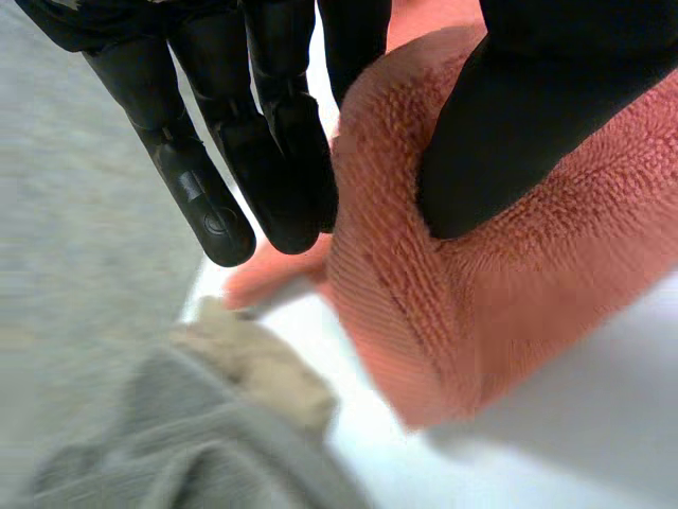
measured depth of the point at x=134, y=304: 19 inches.
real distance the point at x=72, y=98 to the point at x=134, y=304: 9 inches.
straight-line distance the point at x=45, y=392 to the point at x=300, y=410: 15 inches.
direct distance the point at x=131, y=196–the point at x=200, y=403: 13 inches.
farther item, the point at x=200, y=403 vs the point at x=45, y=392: The point at x=45, y=392.
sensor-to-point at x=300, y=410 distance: 8 inches.
